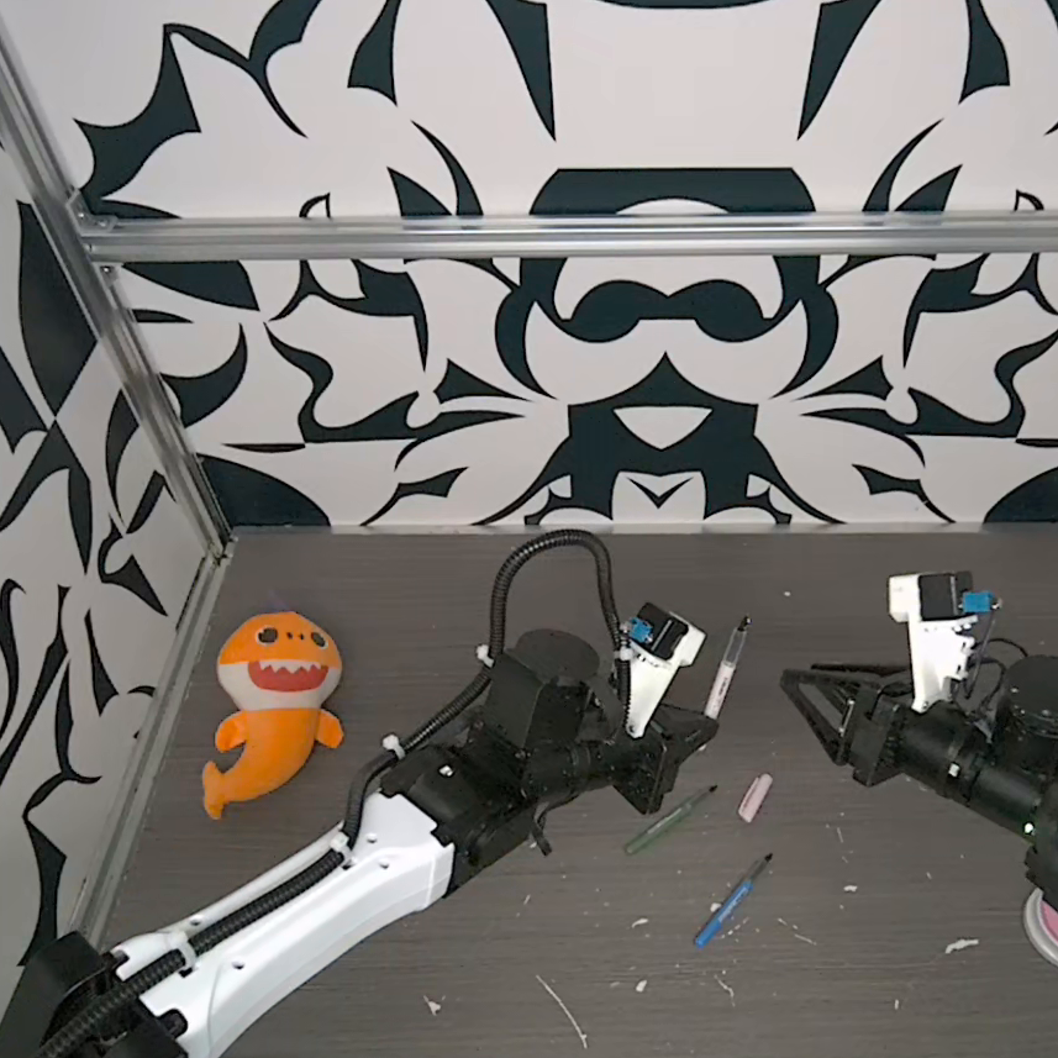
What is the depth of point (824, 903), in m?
0.917
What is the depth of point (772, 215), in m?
0.988
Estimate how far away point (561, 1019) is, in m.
0.847
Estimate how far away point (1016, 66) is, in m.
0.858
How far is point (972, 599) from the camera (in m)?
0.609
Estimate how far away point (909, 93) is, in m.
0.874
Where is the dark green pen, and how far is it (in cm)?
(648, 835), 95.8 cm
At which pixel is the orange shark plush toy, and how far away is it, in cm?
(278, 672), 98.5 cm
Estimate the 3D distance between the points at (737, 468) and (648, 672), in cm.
59.2
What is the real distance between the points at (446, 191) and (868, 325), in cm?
48.5
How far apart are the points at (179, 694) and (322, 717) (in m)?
0.222
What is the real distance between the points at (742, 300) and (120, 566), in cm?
77.2
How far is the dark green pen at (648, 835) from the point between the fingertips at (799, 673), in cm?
32.7
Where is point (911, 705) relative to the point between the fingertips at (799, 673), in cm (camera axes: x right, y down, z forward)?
5.8, 1.8, -8.4
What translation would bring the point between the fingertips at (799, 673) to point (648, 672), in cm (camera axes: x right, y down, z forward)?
-11.4, -0.2, -1.6
